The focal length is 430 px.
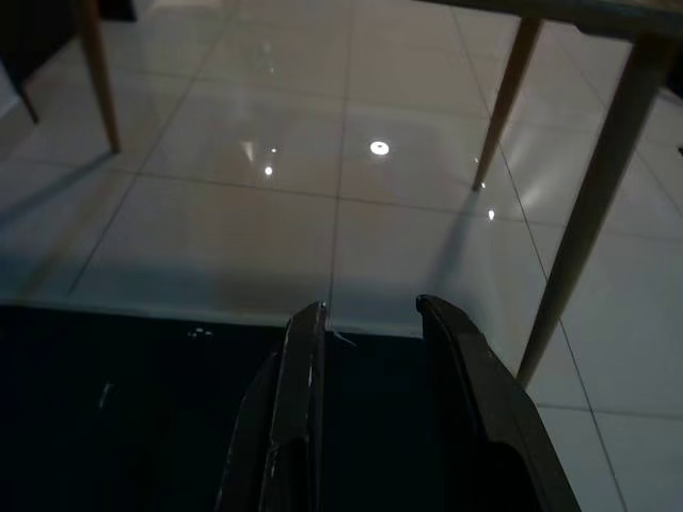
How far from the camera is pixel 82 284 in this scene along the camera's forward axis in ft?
3.122

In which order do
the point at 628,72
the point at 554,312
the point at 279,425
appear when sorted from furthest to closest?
1. the point at 554,312
2. the point at 628,72
3. the point at 279,425

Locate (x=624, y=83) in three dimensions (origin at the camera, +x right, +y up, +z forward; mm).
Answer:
(367, 216, 561)

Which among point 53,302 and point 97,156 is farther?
point 97,156

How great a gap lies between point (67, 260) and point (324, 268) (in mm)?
587

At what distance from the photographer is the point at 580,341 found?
3.409ft

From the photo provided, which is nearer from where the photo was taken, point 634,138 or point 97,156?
point 634,138

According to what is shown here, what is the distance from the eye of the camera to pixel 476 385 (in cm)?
7.5

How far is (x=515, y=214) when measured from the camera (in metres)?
1.296

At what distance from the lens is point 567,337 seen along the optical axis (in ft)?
3.423

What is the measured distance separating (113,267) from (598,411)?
3.660 ft

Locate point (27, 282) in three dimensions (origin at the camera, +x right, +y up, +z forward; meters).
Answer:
(-0.675, -0.067, 0.937)

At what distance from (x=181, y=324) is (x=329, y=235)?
0.428 m

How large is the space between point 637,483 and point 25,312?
126.7cm

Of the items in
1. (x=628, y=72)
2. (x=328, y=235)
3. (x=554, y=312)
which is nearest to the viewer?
(x=628, y=72)

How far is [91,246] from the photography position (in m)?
1.019

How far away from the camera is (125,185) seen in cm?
116.0

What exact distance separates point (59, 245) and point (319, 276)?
608 mm

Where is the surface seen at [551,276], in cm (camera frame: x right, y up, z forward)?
(36.4, -4.5, 75.1)

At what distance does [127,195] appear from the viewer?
3.724ft

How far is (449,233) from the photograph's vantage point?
1.209m

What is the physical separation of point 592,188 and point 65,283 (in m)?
1.030

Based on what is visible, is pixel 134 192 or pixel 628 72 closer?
pixel 628 72
